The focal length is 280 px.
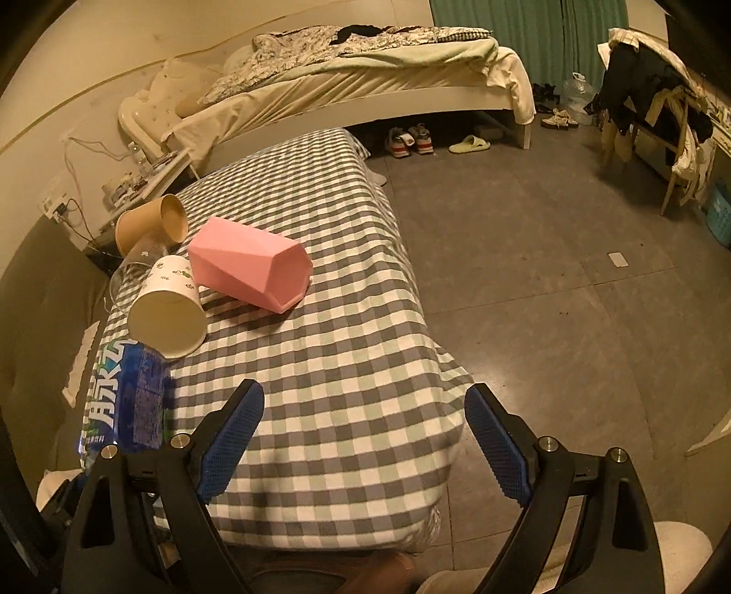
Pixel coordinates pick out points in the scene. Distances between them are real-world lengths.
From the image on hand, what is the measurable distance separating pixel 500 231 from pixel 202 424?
1040 millimetres

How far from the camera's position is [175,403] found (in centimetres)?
18.4

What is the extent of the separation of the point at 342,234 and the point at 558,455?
23.4cm

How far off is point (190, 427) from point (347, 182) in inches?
11.59

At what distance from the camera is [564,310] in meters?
0.686

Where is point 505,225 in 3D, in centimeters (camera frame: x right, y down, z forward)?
(51.8, -30.4, 92.3)

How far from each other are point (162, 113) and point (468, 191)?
177.8 centimetres

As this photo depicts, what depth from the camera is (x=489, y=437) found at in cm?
8.4

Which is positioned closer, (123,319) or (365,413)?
(365,413)

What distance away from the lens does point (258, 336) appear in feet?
0.670

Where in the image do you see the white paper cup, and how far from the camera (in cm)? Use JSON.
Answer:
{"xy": [167, 311], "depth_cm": 18.1}

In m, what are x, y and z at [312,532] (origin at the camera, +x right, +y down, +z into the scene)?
(-0.029, 0.125, 0.118)

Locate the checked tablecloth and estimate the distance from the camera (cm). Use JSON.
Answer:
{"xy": [347, 366], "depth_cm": 17.5}

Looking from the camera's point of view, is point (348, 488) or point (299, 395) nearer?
point (348, 488)

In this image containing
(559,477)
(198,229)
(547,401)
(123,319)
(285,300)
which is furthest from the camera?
(547,401)

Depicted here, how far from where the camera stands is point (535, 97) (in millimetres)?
1789

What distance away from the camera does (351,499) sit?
127mm

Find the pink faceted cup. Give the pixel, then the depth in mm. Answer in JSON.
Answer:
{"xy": [251, 270], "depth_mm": 179}

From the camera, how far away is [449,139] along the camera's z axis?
4.569 ft

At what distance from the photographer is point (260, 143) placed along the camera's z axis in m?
1.183
